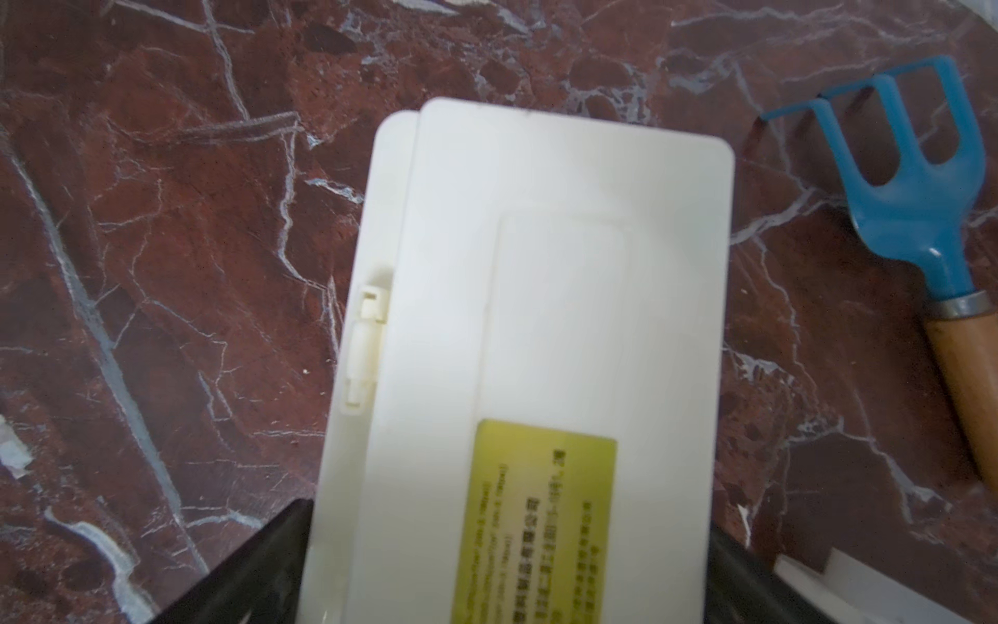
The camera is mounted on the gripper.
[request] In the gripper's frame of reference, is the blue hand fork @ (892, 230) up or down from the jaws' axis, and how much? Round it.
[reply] up: 5 cm
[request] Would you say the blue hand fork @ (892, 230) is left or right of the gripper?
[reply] right
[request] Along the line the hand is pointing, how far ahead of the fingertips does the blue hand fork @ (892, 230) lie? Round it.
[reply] 9 cm
